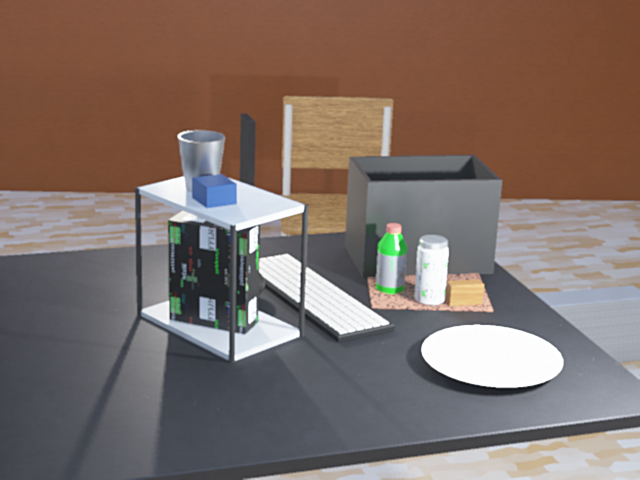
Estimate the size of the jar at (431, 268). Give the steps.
Real size ≈ 14.6 cm
Edges: (429, 305), (434, 235)
Size in pixels = √((434 − 429)² + (305 − 235)²) = 70 px
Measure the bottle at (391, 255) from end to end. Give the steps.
Real size ≈ 15.1 cm
Edges: (389, 293), (394, 223)
Size in pixels = √((394 − 389)² + (293 − 223)²) = 70 px
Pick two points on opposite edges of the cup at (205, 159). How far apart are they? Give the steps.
Real size ≈ 7.3 cm
Edges: (182, 162), (221, 157)
Size in pixels = √((221 − 182)² + (162 − 157)²) = 39 px
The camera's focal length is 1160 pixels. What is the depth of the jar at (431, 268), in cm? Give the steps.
Depth = focal length × real size / size in pixels = 1160 × 14.6 / 70 = 241.9 cm
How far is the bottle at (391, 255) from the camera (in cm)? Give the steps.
Depth = focal length × real size / size in pixels = 1160 × 15.1 / 70 = 250.2 cm
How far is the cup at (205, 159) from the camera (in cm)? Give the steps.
Depth = focal length × real size / size in pixels = 1160 × 7.3 / 39 = 217.1 cm
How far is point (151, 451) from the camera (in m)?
1.835
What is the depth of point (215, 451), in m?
1.842
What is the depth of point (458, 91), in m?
5.914
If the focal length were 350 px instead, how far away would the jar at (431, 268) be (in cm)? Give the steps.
Depth = focal length × real size / size in pixels = 350 × 14.6 / 70 = 73.0 cm
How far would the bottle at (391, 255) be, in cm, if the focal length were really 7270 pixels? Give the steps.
Depth = focal length × real size / size in pixels = 7270 × 15.1 / 70 = 1568.2 cm
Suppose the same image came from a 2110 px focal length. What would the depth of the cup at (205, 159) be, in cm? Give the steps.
Depth = focal length × real size / size in pixels = 2110 × 7.3 / 39 = 394.9 cm
